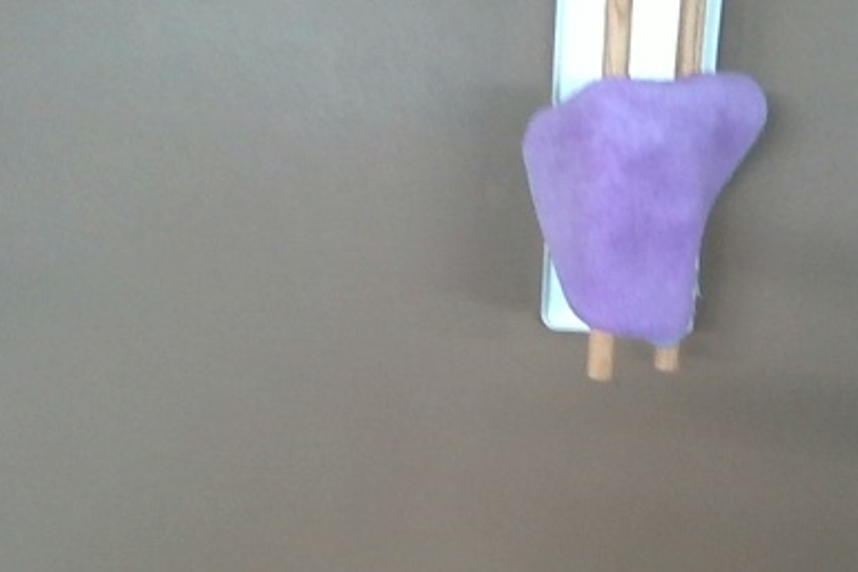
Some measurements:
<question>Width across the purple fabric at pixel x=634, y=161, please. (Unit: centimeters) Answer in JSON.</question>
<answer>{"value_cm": 11.3}</answer>
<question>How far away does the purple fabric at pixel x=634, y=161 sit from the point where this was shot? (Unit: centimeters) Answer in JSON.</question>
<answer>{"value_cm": 45.4}</answer>
